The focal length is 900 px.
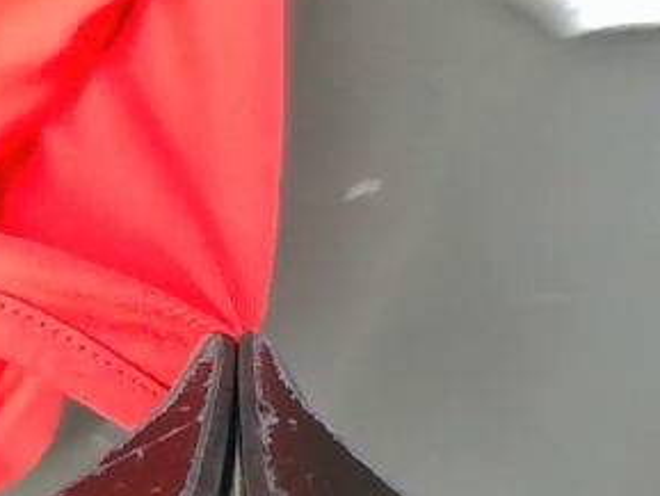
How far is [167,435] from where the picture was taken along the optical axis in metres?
0.097

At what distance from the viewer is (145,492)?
8.3 cm

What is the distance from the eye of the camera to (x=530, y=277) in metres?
0.313

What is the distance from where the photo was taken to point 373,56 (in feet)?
1.064

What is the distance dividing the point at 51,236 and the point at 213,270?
0.056 meters

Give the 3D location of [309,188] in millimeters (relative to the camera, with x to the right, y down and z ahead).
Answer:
(-8, -21, 315)

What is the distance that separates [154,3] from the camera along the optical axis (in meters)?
0.257

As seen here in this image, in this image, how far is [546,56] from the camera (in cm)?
32.7

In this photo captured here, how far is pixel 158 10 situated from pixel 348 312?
11.8 centimetres

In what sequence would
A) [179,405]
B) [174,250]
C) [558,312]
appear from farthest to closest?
[558,312] > [174,250] > [179,405]

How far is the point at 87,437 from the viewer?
11.65 inches

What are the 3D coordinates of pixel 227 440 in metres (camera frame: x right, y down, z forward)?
(-0.012, 0.022, 0.102)

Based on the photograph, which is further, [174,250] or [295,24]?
[295,24]

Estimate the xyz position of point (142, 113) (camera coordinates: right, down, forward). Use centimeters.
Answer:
(-5.4, -3.9, 25.3)

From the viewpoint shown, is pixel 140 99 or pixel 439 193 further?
pixel 439 193

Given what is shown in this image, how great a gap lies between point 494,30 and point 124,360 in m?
0.192

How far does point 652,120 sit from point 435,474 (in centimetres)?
14.6

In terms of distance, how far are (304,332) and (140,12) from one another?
0.119m

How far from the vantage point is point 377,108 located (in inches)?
12.64

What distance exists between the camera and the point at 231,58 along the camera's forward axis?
244mm

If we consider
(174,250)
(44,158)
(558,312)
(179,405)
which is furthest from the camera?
(558,312)

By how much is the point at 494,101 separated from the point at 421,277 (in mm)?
69

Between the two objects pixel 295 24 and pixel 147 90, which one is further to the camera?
pixel 295 24
